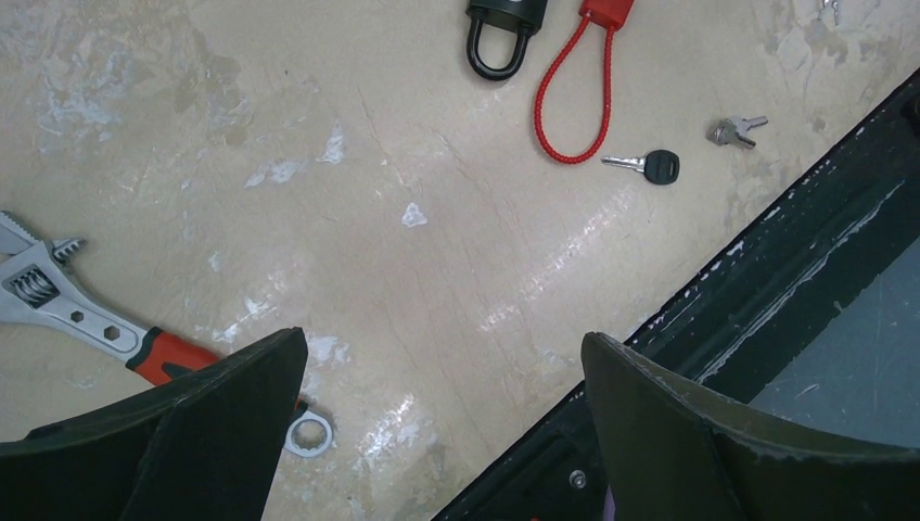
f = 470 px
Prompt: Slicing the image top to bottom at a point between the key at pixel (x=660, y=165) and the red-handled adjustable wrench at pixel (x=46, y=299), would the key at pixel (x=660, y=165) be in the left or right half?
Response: right

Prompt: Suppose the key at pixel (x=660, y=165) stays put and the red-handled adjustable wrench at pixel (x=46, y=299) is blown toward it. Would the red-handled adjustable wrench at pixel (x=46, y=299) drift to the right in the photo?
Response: yes

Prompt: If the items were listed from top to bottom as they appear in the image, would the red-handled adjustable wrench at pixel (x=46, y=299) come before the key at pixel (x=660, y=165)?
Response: no

